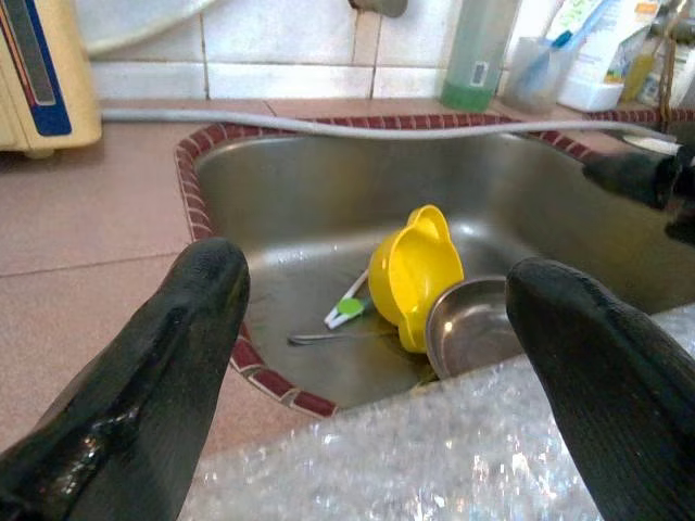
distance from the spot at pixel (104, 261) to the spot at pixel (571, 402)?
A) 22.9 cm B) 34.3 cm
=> A) 22.9 cm
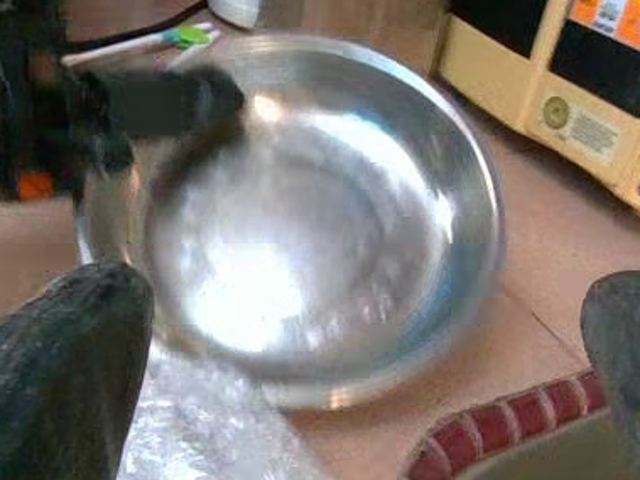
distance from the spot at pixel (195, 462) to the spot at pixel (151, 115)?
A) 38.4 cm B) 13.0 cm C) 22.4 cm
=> B) 13.0 cm
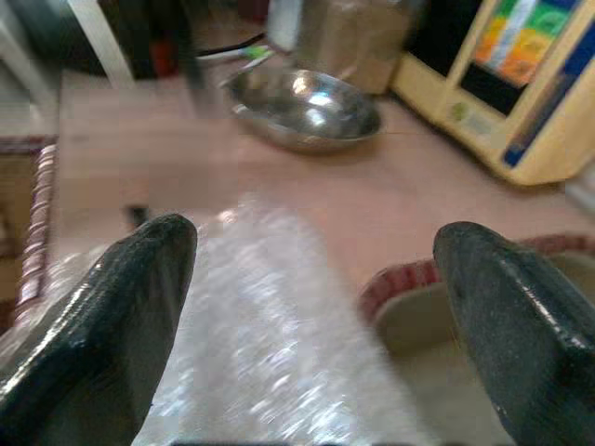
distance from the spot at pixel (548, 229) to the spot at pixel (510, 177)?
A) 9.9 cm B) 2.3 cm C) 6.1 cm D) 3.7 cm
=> C) 6.1 cm
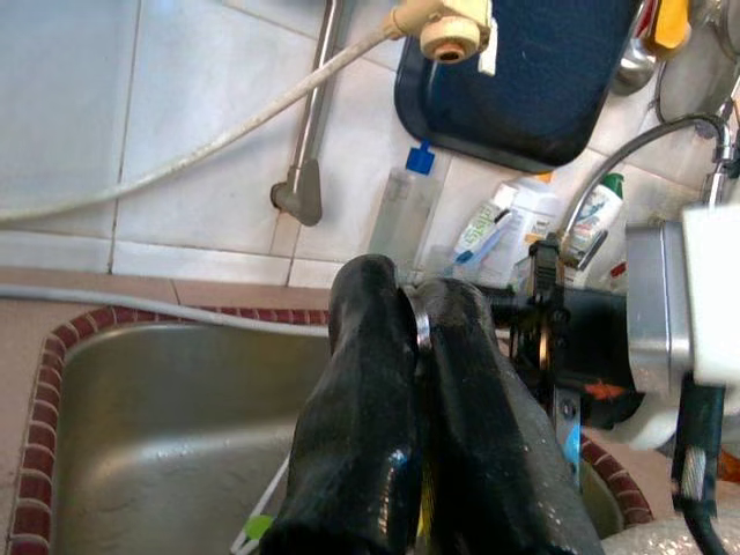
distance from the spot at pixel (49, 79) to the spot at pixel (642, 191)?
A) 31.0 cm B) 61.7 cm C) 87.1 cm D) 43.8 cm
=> C) 87.1 cm
